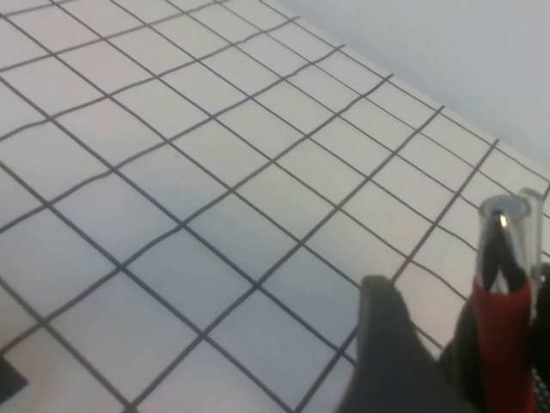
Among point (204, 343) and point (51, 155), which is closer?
point (204, 343)

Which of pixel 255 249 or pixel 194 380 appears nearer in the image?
pixel 194 380

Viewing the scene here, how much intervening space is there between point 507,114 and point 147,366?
32.2cm

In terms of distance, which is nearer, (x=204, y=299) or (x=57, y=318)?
(x=57, y=318)

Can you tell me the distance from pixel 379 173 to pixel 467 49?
5.34 inches

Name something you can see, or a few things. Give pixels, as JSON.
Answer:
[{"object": "red pen", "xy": [503, 318]}]

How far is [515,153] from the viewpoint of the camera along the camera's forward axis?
15.11 inches

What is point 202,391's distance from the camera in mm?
196

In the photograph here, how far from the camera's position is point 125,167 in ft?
0.867

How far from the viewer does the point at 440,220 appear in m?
0.307

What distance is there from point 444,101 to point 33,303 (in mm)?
333

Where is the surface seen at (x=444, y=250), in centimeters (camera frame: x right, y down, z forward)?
(9.8, 2.1, 28.9)

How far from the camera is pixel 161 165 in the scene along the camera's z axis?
27.3cm

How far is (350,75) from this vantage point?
0.395m

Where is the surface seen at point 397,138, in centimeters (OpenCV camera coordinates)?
(8.8, -5.1, 35.4)

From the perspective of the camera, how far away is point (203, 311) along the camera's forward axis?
0.220 m

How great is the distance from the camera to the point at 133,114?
0.293 meters

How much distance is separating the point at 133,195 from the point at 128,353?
0.273 ft
